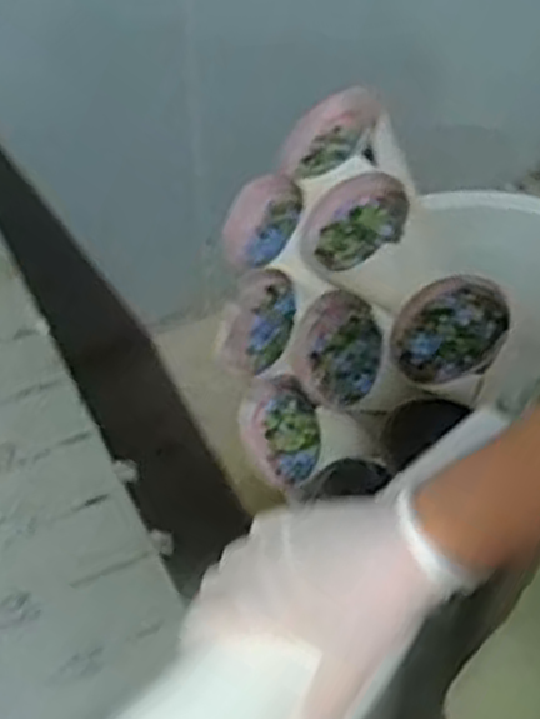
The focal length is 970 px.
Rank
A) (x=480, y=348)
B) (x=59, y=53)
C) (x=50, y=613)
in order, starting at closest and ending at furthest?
1. (x=50, y=613)
2. (x=480, y=348)
3. (x=59, y=53)

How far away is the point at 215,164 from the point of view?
1.344m

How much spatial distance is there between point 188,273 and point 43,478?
78.5 centimetres

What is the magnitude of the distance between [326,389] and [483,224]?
1.101 feet

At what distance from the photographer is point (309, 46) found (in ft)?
4.151

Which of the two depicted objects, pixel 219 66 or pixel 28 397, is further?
pixel 219 66

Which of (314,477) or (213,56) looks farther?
(213,56)

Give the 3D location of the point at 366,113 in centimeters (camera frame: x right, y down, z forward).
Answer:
(10.2, -25.9, 107.6)

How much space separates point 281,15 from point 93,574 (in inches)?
32.74

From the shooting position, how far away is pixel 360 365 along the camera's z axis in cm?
98.5

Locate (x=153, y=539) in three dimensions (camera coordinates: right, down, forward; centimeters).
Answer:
(-7.9, 12.2, 64.7)

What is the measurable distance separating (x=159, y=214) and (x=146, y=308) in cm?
14.0

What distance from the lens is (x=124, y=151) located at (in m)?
1.281

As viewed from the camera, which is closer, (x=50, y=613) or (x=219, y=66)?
(x=50, y=613)

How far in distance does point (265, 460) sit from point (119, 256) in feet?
1.532

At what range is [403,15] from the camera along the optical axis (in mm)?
1253

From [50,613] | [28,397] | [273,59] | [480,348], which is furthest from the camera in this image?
[273,59]

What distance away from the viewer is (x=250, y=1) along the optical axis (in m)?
1.208

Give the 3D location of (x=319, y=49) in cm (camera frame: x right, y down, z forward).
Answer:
(6.0, -38.4, 127.1)

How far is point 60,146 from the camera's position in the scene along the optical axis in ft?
4.041

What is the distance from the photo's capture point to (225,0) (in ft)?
3.922

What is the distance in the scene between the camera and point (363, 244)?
38.60 inches

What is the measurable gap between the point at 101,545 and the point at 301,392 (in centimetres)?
39.5
